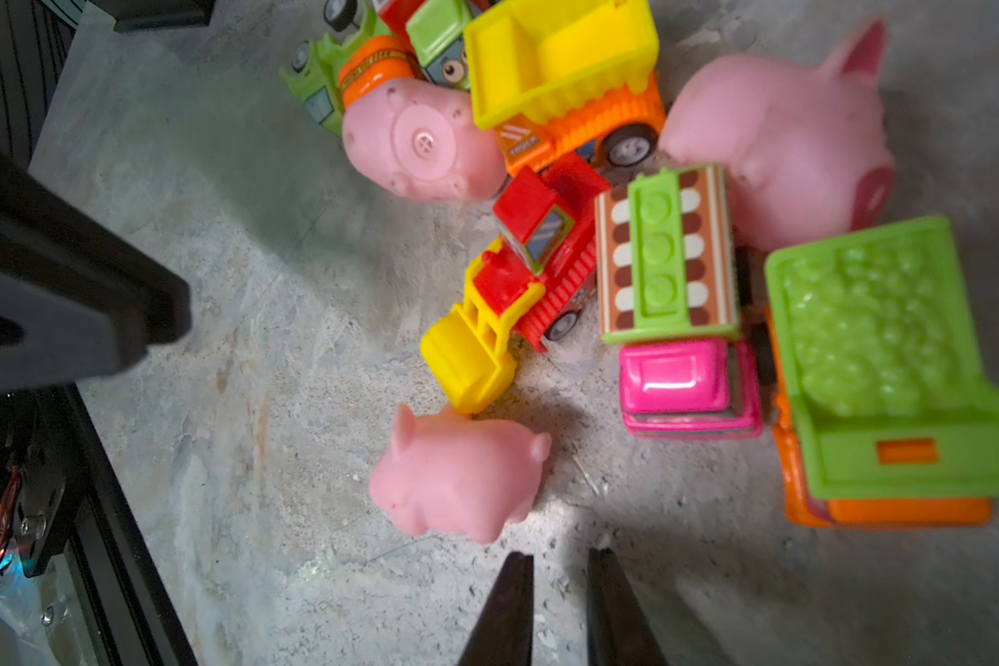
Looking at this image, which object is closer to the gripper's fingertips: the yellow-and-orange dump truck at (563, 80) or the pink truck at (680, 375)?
pink truck
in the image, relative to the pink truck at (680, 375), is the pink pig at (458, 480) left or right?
left
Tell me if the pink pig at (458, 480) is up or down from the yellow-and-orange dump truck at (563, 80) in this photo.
down
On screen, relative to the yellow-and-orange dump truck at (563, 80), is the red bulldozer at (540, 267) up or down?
down
